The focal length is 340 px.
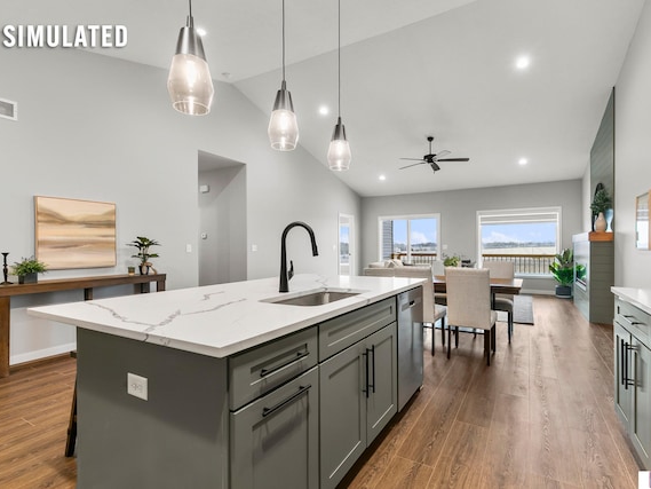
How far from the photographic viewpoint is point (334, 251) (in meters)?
8.24

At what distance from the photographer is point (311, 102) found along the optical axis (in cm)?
564

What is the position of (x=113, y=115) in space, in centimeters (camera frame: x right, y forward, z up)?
(-247, 405, 151)

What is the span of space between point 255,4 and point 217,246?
3.93 meters

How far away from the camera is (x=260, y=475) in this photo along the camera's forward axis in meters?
1.09

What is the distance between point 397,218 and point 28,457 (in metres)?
8.60

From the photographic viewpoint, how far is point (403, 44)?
4.21 meters

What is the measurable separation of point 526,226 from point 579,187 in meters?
1.33

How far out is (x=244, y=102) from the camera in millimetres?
5677

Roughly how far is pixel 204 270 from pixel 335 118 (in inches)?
144

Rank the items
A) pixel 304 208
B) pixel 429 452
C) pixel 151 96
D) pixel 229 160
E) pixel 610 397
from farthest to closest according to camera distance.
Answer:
pixel 304 208, pixel 229 160, pixel 151 96, pixel 610 397, pixel 429 452

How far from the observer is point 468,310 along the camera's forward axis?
3.32m

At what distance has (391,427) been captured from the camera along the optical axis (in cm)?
213

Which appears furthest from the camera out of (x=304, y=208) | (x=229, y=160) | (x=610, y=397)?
(x=304, y=208)

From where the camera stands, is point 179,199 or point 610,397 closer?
point 610,397

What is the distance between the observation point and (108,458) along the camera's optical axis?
1.31m

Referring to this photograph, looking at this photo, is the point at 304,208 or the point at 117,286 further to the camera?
the point at 304,208

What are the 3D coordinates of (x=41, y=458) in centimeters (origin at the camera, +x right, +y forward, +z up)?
(-154, 190, -116)

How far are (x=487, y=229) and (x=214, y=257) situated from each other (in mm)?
6501

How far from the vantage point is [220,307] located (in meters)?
1.56

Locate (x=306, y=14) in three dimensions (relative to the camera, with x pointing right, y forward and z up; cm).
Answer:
(-19, 344, 235)

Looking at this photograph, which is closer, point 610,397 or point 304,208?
point 610,397

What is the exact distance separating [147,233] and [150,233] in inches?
1.7
